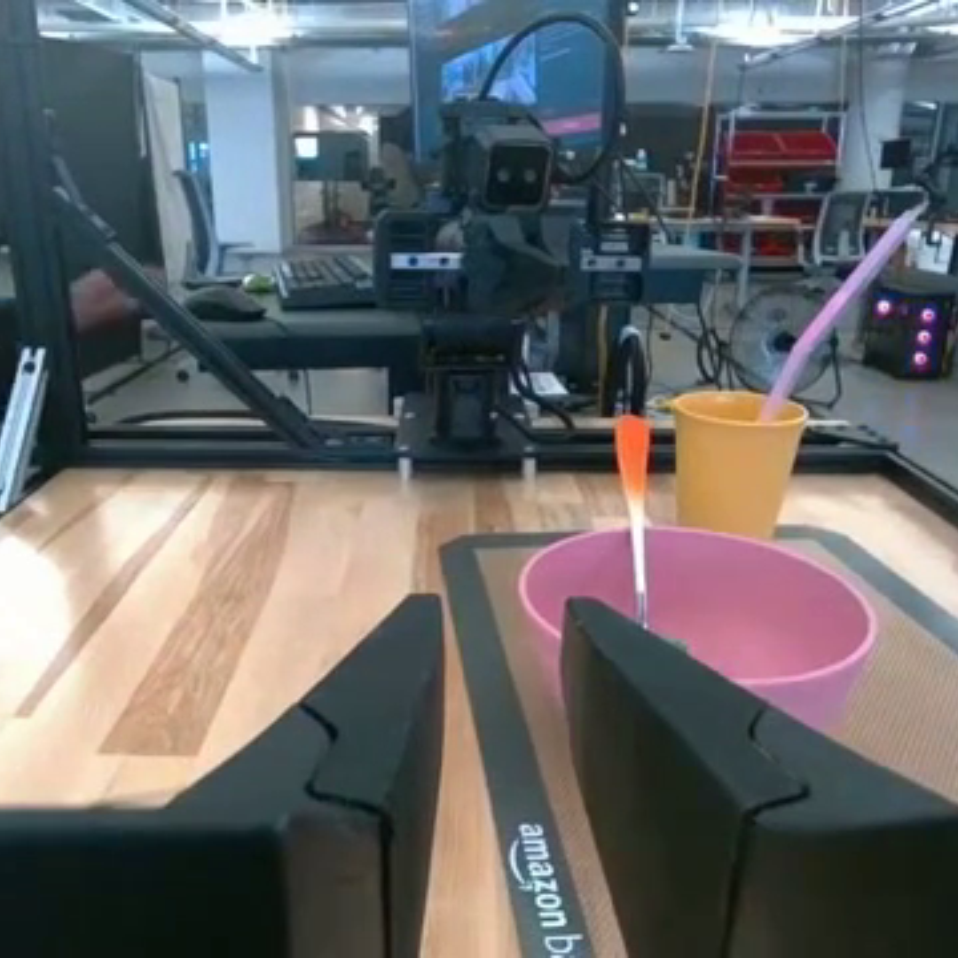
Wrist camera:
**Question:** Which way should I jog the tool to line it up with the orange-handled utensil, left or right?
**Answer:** right

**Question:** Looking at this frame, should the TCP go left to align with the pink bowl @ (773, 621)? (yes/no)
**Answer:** no

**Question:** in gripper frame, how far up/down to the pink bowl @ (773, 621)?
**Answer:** 6.0 inches down

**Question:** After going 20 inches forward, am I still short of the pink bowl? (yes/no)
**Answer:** no

